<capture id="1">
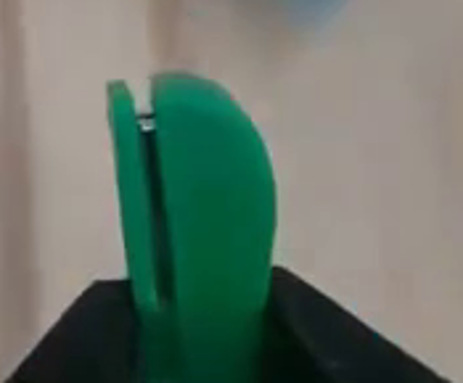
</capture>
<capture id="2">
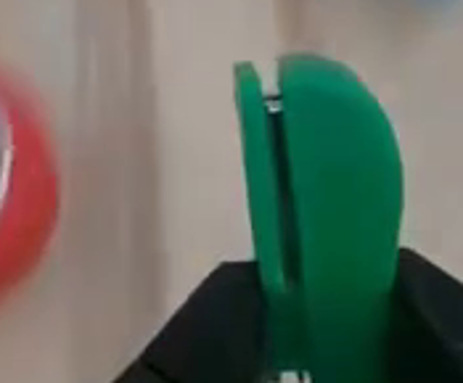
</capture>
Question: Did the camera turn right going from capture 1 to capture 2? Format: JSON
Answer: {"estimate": "no"}

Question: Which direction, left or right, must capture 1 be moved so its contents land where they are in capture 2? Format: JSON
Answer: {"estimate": "right"}

